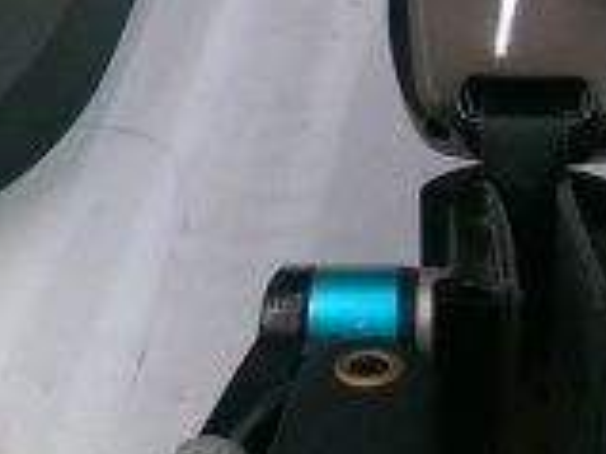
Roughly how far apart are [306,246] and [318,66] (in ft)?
0.21

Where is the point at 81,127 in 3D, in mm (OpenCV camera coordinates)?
(-68, -32, 275)

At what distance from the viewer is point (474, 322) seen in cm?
7.2

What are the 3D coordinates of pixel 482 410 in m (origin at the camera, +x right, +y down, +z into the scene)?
(0.017, 0.017, 0.075)

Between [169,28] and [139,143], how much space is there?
0.04 metres

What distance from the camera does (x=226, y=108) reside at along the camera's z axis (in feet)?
0.88

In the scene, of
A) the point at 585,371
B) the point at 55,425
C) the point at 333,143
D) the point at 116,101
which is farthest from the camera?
the point at 116,101

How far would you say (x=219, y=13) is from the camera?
0.936 feet

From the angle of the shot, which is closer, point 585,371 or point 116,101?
point 585,371

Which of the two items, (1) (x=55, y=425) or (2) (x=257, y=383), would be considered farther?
(1) (x=55, y=425)

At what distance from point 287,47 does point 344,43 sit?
0.02 m

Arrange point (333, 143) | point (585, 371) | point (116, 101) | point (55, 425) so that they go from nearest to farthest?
1. point (585, 371)
2. point (55, 425)
3. point (333, 143)
4. point (116, 101)

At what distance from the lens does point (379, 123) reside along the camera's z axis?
0.830 feet

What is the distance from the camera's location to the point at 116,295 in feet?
0.81

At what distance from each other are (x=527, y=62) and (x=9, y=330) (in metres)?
0.20

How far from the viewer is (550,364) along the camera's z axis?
87 millimetres

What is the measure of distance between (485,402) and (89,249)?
19.6 cm

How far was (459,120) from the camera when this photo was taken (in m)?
0.09

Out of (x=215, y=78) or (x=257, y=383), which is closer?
(x=257, y=383)

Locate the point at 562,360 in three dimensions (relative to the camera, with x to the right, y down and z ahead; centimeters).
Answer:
(2.7, 1.4, 8.3)

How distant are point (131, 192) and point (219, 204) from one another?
0.092 ft

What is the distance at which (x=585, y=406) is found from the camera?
2.95 inches

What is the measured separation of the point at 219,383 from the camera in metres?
0.23
